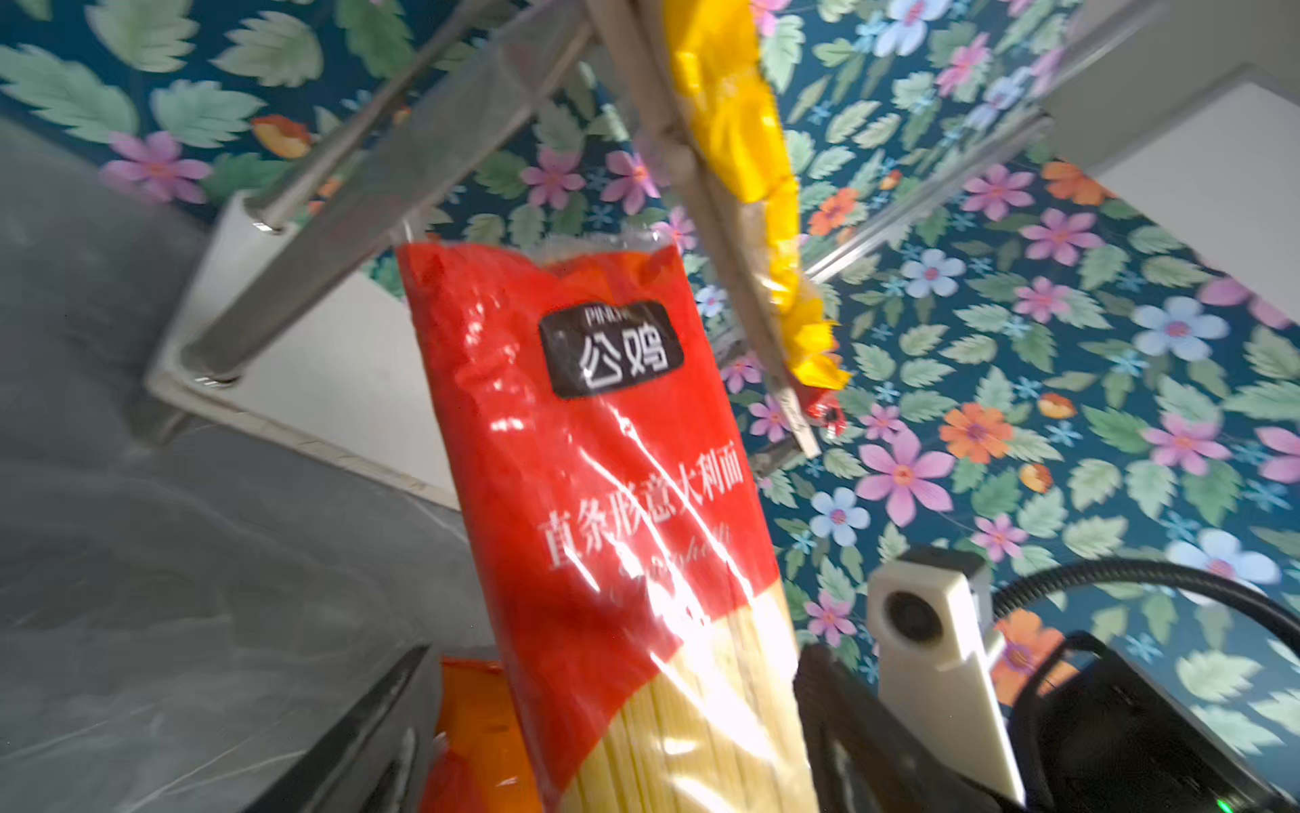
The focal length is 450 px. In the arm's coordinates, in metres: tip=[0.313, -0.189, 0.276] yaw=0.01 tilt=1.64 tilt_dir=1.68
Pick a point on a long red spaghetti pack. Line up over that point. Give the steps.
Long red spaghetti pack: at (618, 458)
Where the gripper would land: below the picture
Error right in the picture ≈ -0.017 m
Error up in the picture ≈ 0.055 m
Picture right, in the arm's axes = (cos(yaw), sin(yaw)) = (cos(0.01), sin(0.01)) = (1.000, 0.010)
Picture up, in the arm's axes = (-sin(yaw), cos(yaw)) = (-0.010, 1.000)
Move = error right × picture right + error up × picture up = -0.017 × (1.000, 0.010) + 0.055 × (-0.010, 1.000) = (-0.018, 0.055) m
Goal = tip + move = (0.313, -0.189) + (-0.018, 0.055) = (0.295, -0.134) m
Length of the move = √((-0.018)² + 0.055²) = 0.058 m
Already lined up (within 0.02 m)? 0.058 ≥ 0.02, so no
